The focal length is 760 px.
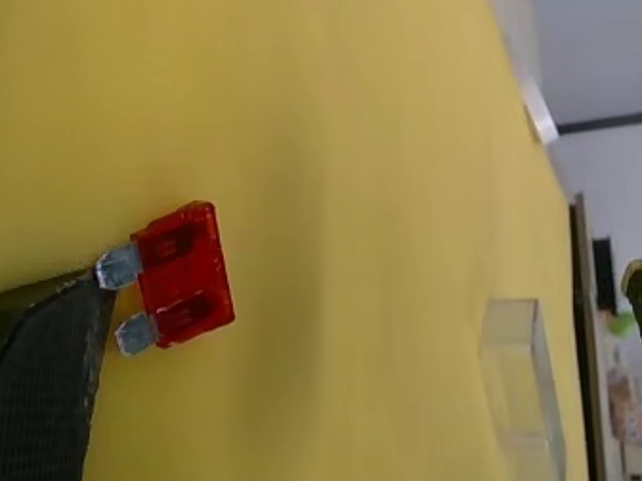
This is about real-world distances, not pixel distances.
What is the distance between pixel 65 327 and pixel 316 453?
86 millimetres

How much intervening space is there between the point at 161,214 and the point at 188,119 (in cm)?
1.9

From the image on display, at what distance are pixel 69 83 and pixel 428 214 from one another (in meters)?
0.176

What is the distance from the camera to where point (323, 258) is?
0.555ft

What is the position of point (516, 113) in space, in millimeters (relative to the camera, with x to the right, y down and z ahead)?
(129, -84, 501)

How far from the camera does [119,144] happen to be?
106 mm

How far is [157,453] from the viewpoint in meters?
0.105

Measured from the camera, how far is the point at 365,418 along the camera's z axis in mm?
181

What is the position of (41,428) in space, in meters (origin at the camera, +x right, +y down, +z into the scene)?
(-0.027, 0.018, 0.072)

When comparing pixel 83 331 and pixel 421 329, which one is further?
pixel 421 329

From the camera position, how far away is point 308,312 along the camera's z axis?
0.517 feet

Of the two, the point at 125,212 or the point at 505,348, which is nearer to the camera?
the point at 125,212

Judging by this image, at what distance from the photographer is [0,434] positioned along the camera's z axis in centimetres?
6.5

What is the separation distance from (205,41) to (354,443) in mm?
96

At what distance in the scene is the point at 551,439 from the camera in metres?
0.318

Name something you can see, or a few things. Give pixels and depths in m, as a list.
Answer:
- red fuse (178,275): 0.104 m

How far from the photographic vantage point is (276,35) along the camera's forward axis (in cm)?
16.0

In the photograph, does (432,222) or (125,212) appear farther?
(432,222)
